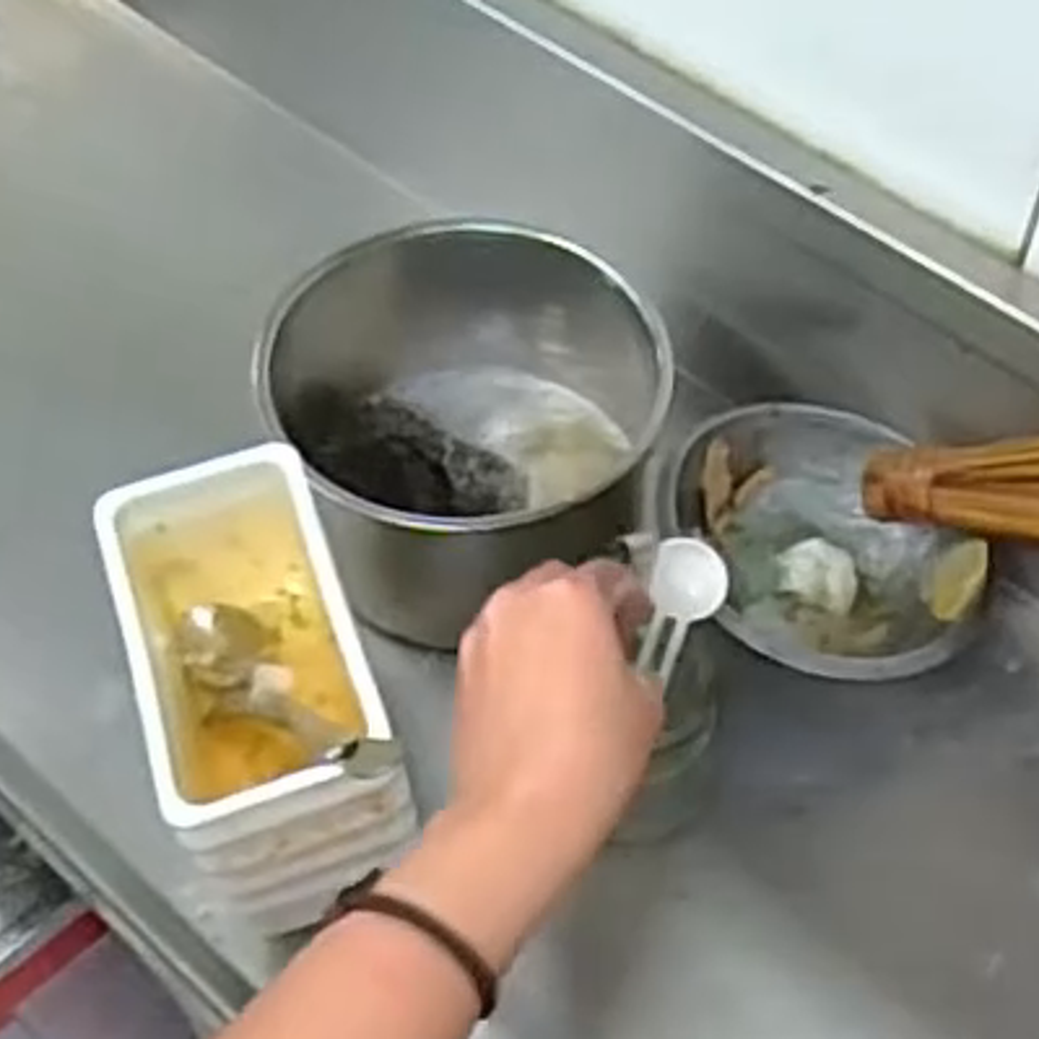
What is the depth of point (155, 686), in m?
0.49
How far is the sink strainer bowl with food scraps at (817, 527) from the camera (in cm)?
67.2
